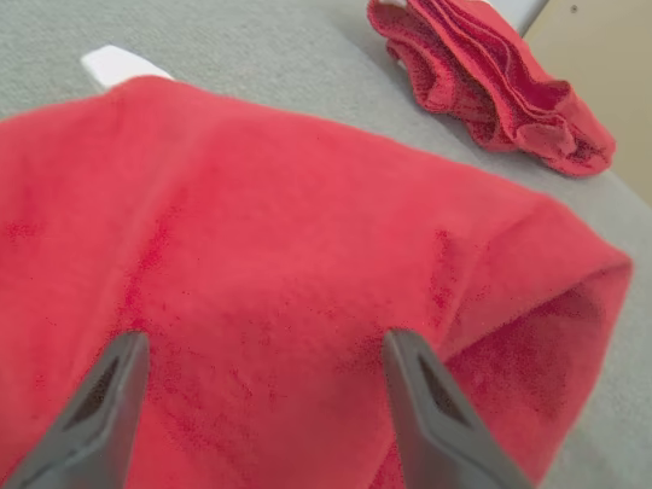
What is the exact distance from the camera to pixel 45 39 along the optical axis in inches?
10.04

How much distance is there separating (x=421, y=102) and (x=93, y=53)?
0.190 m

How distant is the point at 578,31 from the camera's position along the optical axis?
1.189 metres

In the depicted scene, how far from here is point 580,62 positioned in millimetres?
1193

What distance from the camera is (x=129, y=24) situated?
11.52 inches

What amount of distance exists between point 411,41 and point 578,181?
0.499ft

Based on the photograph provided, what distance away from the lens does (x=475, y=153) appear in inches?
14.36

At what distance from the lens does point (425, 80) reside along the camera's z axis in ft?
1.212

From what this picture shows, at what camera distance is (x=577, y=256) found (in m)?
0.133

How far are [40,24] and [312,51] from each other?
15.4 cm

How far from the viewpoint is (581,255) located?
13.3 centimetres

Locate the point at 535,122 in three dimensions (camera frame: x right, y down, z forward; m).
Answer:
(0.114, -0.067, 0.354)

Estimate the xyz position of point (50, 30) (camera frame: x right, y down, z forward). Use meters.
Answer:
(-0.123, -0.095, 0.261)

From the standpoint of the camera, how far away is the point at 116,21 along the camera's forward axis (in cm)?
29.1

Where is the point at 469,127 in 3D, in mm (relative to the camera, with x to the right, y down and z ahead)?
(84, -69, 379)
